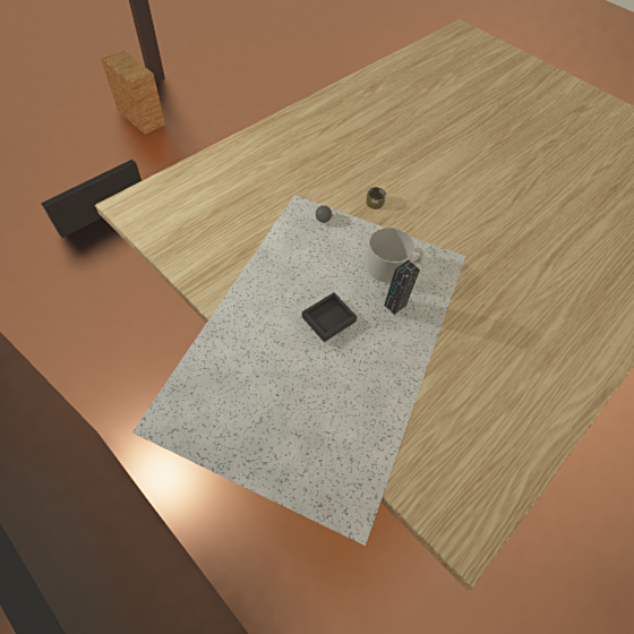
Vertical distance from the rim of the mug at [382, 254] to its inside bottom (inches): 2.9
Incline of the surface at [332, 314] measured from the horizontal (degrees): 0
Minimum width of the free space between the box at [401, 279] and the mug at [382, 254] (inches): 1.2
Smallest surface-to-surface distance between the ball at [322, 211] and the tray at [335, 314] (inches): 8.0
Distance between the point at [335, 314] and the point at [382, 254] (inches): 7.9
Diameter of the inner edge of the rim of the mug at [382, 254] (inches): 3.7
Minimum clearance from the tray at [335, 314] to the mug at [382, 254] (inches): 3.9
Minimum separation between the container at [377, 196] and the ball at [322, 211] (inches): 4.0
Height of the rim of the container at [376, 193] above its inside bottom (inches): 1.1
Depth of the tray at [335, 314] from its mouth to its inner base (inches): 0.6
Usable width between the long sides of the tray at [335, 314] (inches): 2.4
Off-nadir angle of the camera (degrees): 33
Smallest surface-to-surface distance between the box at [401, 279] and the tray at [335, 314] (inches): 2.9
